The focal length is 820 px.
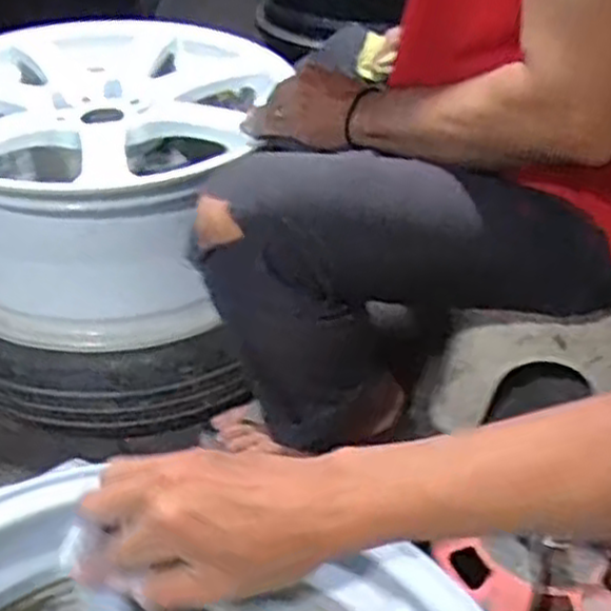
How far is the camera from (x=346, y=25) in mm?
1372

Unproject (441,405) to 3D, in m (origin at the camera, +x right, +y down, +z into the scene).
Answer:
(0.171, 0.125, 1.037)

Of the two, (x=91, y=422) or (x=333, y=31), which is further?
(x=333, y=31)

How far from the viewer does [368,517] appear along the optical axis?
0.404m

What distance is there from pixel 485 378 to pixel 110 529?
639mm

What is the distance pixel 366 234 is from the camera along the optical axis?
68.2cm

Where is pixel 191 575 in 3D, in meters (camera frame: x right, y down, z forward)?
(-0.060, 0.142, 0.424)

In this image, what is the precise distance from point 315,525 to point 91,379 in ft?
1.940

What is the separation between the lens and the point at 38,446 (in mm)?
982

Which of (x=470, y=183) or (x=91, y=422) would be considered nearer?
(x=470, y=183)

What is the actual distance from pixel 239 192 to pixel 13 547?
316mm

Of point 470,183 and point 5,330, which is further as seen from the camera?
point 5,330

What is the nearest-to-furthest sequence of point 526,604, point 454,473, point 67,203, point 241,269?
point 454,473 → point 241,269 → point 526,604 → point 67,203

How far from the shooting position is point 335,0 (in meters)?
1.382

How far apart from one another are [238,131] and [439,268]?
29.3 cm

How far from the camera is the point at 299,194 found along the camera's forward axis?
663 millimetres

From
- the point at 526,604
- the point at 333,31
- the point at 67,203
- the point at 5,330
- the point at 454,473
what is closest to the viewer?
the point at 454,473

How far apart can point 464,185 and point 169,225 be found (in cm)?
30.4

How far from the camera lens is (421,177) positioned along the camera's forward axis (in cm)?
71.0

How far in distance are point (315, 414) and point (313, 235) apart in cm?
24.5

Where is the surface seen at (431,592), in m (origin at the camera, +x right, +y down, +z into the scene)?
(0.078, 0.179, 0.510)

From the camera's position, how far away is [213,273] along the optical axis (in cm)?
68.0

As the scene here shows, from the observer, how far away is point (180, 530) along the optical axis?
0.414 metres
